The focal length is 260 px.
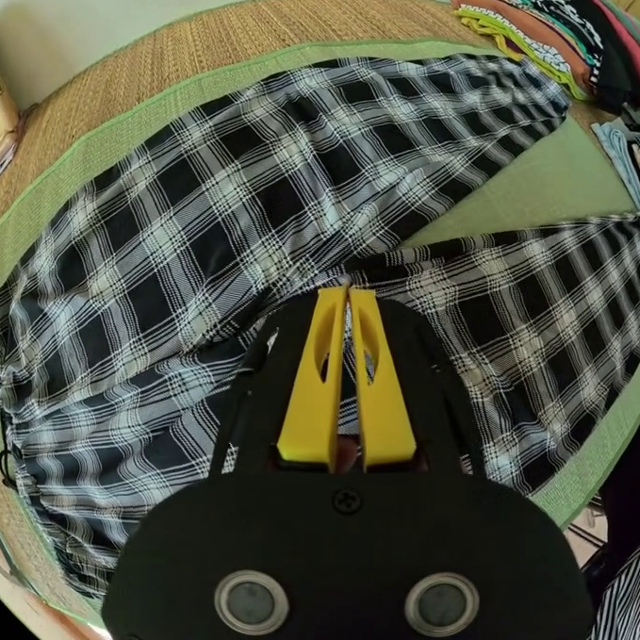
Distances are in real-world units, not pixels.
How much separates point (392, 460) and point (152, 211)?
0.270 metres

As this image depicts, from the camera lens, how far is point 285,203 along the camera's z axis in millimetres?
215

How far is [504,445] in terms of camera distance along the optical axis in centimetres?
18.4

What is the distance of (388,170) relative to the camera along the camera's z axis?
220 millimetres

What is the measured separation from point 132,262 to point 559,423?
1.425 feet

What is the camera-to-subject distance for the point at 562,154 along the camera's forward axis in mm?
245

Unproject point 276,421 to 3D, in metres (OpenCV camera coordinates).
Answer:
(-0.012, 0.028, 0.071)

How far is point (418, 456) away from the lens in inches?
2.45

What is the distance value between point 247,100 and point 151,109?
13.9 cm

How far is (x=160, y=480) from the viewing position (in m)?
0.173

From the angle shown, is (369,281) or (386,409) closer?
(386,409)

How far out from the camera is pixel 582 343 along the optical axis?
199 millimetres

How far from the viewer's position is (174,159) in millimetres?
217

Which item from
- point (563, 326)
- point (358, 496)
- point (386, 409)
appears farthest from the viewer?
point (563, 326)

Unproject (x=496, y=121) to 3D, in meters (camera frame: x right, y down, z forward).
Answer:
(0.235, -0.269, 0.245)

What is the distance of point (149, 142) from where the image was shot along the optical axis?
8.57 inches

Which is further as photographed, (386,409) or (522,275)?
(522,275)

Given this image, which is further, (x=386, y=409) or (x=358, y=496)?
(x=386, y=409)

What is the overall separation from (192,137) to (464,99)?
35.1 centimetres

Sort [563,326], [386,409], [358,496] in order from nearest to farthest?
[358,496]
[386,409]
[563,326]

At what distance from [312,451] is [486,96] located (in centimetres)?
47.1

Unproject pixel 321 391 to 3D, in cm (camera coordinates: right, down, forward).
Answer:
(0.0, 2.1, 7.8)

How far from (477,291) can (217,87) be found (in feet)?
1.248
